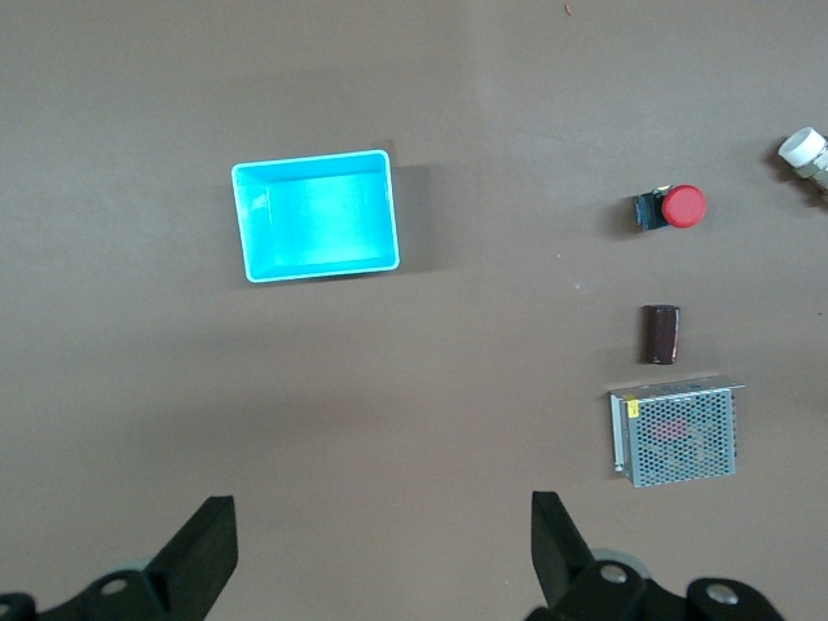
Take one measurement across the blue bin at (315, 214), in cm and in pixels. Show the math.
Physical size ~ 15.4 cm
Edge pixels: (240, 224), (392, 209)
Size in the image = sqrt((392 - 240)**2 + (224 - 209)**2) = 153 px
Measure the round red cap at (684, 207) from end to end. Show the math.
Physical size ~ 3.7 cm
Edge pixels: (684, 185), (684, 227)
Size in the image = 227 - 185 = 42 px
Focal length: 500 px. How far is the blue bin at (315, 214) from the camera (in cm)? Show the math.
Distance = focal length * physical size / size in the image = 500 * 15.4 / 153 = 50.3 cm
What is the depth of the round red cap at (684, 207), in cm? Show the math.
Distance = focal length * physical size / size in the image = 500 * 3.7 / 42 = 44.0 cm
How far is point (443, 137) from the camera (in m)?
0.516
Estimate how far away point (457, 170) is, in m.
0.521
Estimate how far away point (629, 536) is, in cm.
58.8
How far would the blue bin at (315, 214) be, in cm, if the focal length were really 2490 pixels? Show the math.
Distance = focal length * physical size / size in the image = 2490 * 15.4 / 153 = 250.6 cm
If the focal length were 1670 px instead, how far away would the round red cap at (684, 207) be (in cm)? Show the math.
Distance = focal length * physical size / size in the image = 1670 * 3.7 / 42 = 147.1 cm
